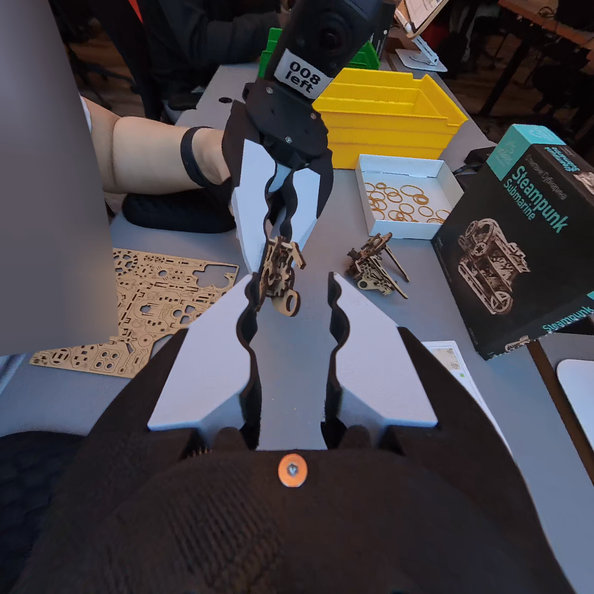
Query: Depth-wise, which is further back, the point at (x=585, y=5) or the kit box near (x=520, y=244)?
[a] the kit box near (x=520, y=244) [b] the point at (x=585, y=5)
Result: [b] the point at (x=585, y=5)
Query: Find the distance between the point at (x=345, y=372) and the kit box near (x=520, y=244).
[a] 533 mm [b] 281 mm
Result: [b] 281 mm
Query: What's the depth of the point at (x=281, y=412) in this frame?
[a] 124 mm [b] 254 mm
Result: [b] 254 mm
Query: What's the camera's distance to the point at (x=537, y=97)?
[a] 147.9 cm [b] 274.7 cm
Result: [b] 274.7 cm
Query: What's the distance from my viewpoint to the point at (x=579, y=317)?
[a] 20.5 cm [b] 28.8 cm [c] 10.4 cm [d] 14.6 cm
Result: [a] 20.5 cm
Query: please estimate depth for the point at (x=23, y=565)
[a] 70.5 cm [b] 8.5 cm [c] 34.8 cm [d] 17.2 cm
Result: [d] 17.2 cm
